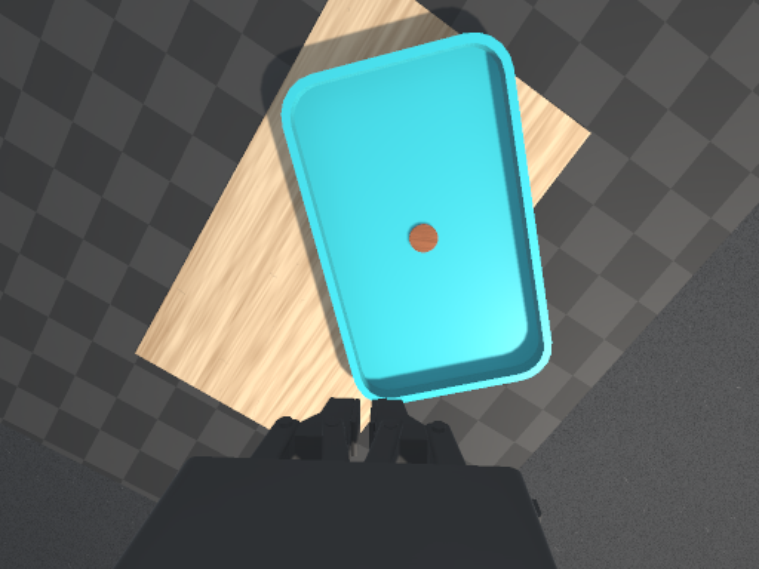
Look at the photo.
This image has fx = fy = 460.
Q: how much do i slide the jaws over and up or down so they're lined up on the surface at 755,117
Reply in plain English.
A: 30.2 cm to the right and 11.6 cm up to line up with the surface at 755,117.
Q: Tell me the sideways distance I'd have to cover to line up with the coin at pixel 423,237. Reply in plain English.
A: 3.3 cm to the right, roughly.
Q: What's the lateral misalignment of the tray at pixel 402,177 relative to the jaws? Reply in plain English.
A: It's 1.4 cm to the right.
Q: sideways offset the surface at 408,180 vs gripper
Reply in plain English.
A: From here, 1.9 cm to the right.
